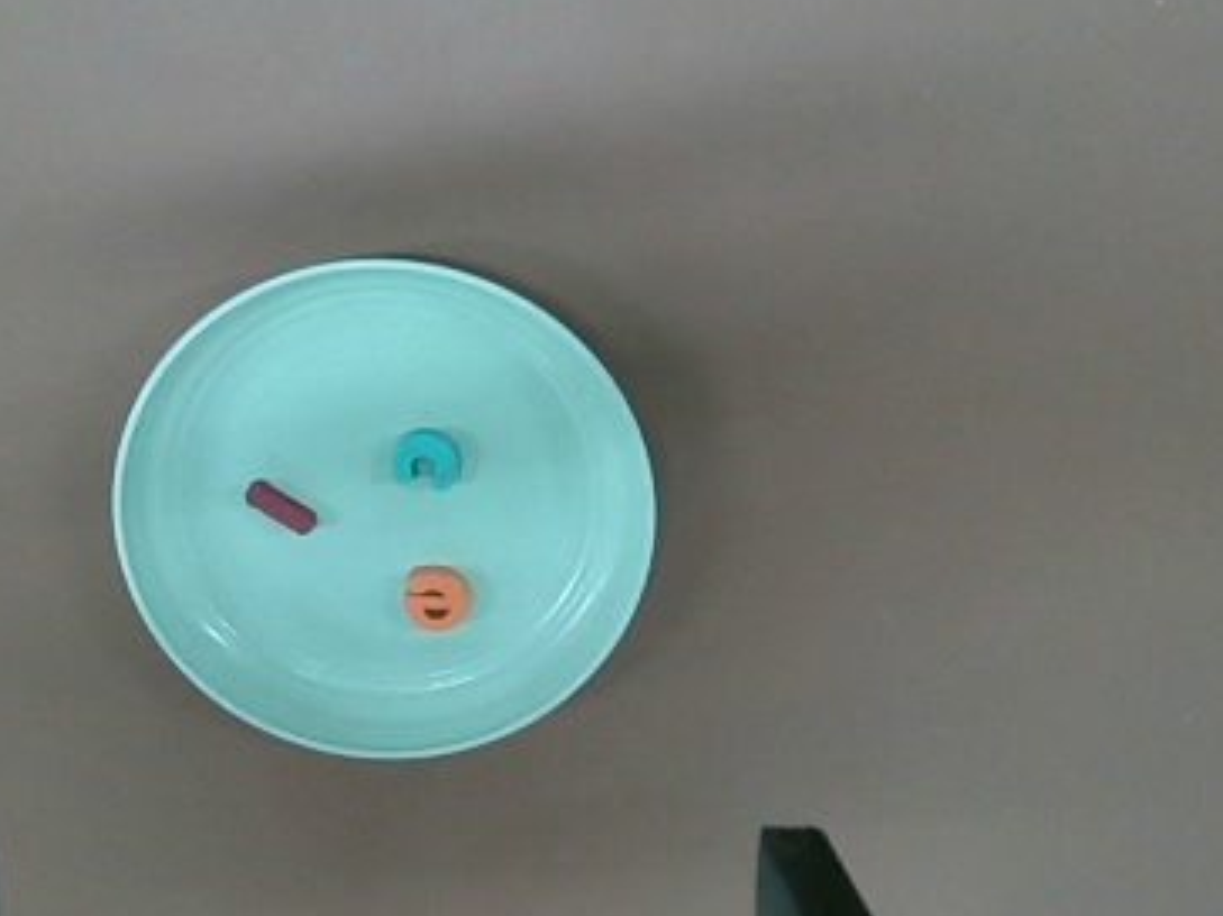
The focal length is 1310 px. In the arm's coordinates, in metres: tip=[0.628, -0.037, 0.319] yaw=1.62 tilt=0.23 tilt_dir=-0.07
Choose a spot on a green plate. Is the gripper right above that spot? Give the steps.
Green plate: at (230, 388)
Spot straight below the gripper: (454, 271)
Offset right in the picture ~ -0.083 m
Offset up in the picture ~ -0.046 m
Picture right, in the arm's axes = (cos(yaw), sin(yaw)) = (cos(1.62), sin(1.62)) = (-0.049, 0.999)
Picture up, in the arm's axes = (-sin(yaw), cos(yaw)) = (-0.999, -0.049)
Move = offset right * picture right + offset up * picture up = -0.083 * (-0.049, 0.999) + (-0.046) * (-0.999, -0.049) = (0.050, -0.081) m
Target = tip + move = (0.628, -0.037) + (0.050, -0.081) = (0.678, -0.118) m
Distance to move = sqrt(0.050**2 + (-0.081)**2) = 0.095 m
Lined up (within 0.02 m)? 0.095 >= 0.02, so no
